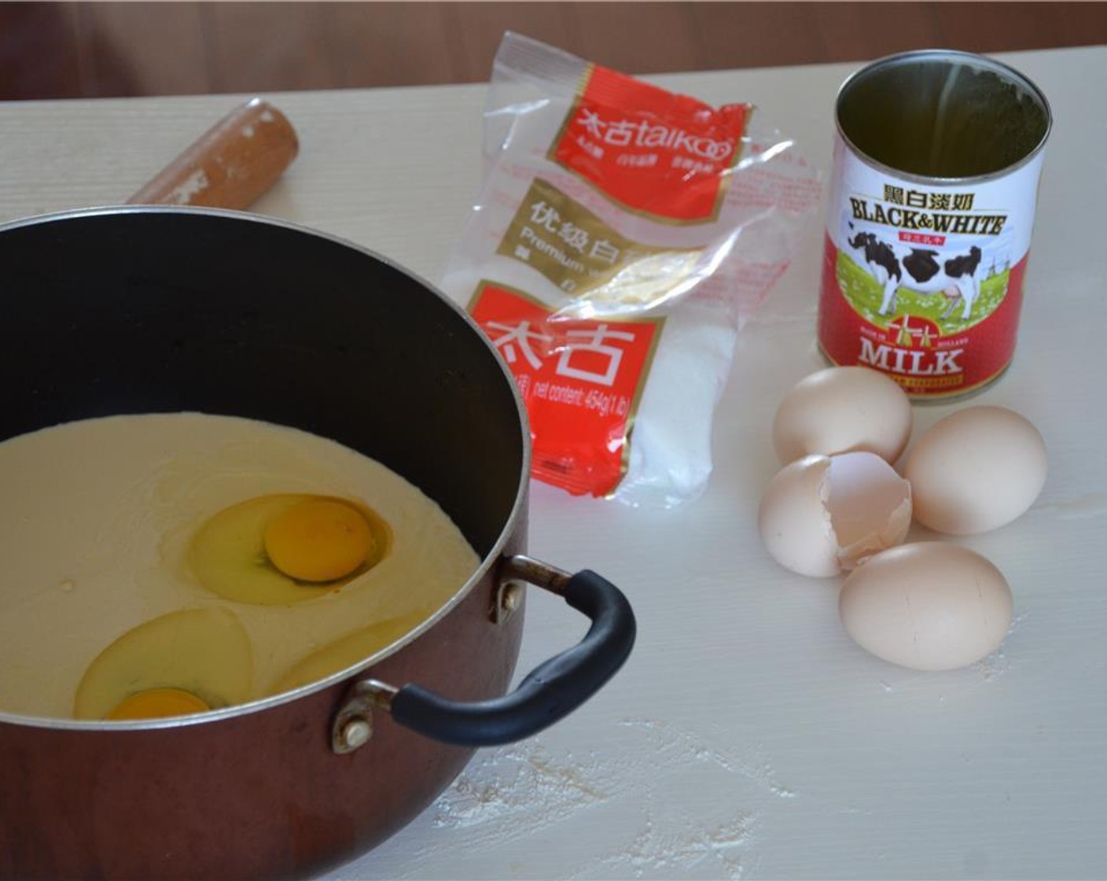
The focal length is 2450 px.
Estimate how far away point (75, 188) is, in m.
0.96
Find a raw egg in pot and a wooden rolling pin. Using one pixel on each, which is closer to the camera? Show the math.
Raw egg in pot: at (285, 547), depth ~ 79.0 cm
Wooden rolling pin: at (227, 162), depth ~ 93.5 cm
Compare the depths: 79.0 < 93.5
Closer: raw egg in pot
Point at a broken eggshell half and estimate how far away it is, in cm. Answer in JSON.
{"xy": [833, 512], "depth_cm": 81.1}
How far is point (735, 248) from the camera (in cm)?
91.7
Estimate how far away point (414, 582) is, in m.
0.79
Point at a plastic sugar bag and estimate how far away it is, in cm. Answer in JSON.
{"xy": [621, 263], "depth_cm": 90.7}
